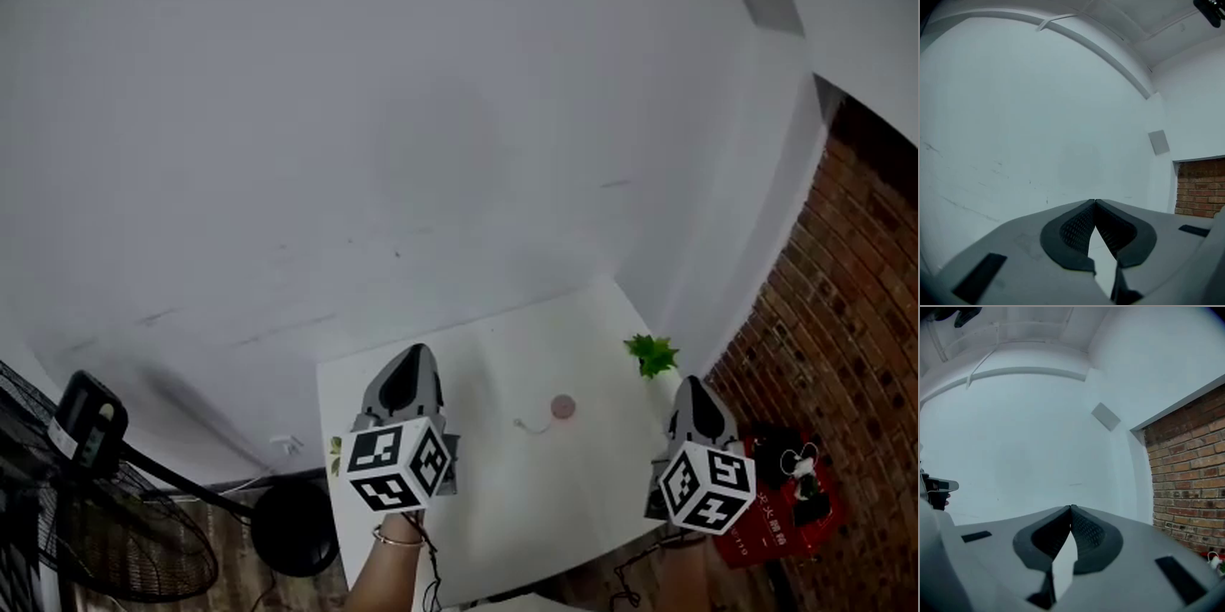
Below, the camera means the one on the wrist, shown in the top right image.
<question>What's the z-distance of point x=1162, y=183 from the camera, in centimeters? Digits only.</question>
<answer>53.3</answer>
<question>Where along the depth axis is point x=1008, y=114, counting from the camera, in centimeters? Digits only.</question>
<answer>32.5</answer>
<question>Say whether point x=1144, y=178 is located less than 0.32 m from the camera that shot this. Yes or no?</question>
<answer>No</answer>
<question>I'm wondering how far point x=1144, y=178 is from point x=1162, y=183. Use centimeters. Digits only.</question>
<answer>20.2</answer>
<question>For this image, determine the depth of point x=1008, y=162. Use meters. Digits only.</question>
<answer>0.308</answer>
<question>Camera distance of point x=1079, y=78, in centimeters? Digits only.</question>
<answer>46.4</answer>
